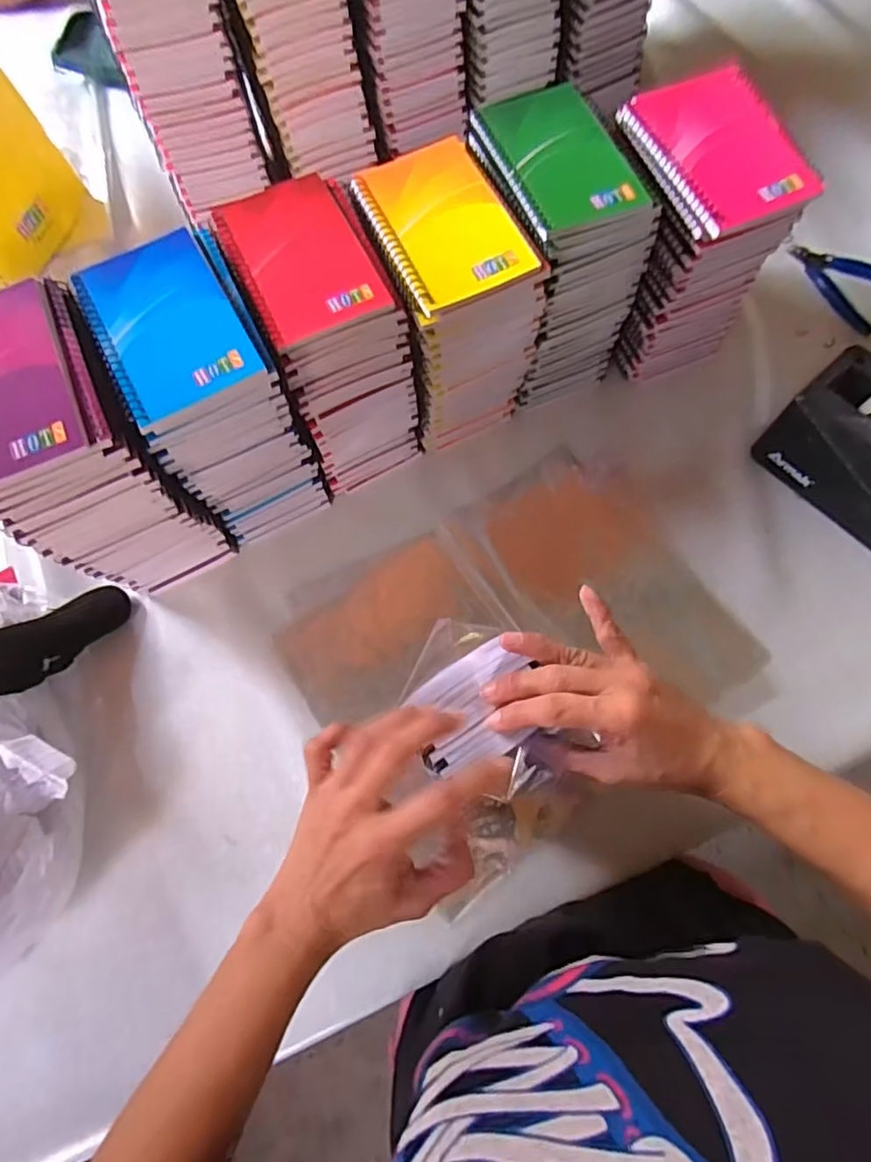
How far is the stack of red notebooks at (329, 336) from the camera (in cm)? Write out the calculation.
Endpoints: (270, 187), (396, 467)
Real span ≈ 24.9 cm
Span in pixels = sqrt((396 - 270)^2 + (467 - 187)^2) = 307 px
Focal length ≈ 600 px
Depth = focal length * real span / span in pixels = 600 * 24.9 / 307 = 48.7 cm
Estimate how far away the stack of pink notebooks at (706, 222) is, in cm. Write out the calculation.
Endpoints: (714, 69), (714, 352)
Real span ≈ 24.0 cm
Span in pixels = 352 - 69 = 283 px
Depth = focal length * real span / span in pixels = 600 * 24.0 / 283 = 50.9 cm
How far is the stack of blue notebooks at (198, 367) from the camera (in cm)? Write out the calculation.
Endpoints: (130, 250), (271, 533)
Real span ≈ 24.6 cm
Span in pixels = sqrt((271 - 130)^2 + (533 - 250)^2) = 316 px
Depth = focal length * real span / span in pixels = 600 * 24.6 / 316 = 46.7 cm
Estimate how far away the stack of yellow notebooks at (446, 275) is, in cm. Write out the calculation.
Endpoints: (426, 146), (504, 420)
Real span ≈ 23.4 cm
Span in pixels = sqrt((504 - 426)^2 + (420 - 146)^2) = 285 px
Depth = focal length * real span / span in pixels = 600 * 23.4 / 285 = 49.3 cm
